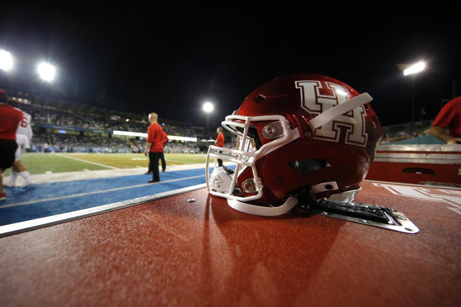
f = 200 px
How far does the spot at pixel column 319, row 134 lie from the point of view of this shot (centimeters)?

Somewhere near 33.0 centimeters.

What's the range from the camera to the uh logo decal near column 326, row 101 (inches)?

Estimated at 13.3 inches.

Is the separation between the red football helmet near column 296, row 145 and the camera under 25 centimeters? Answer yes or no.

No

